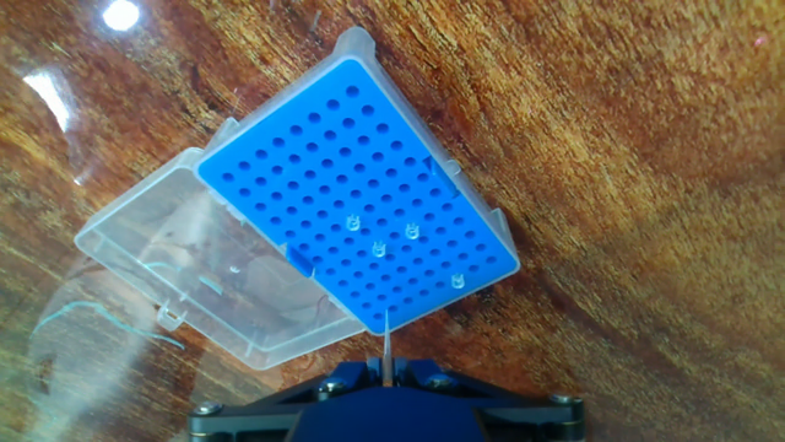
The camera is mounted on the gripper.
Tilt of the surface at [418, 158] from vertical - 88°
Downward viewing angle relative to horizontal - 52°
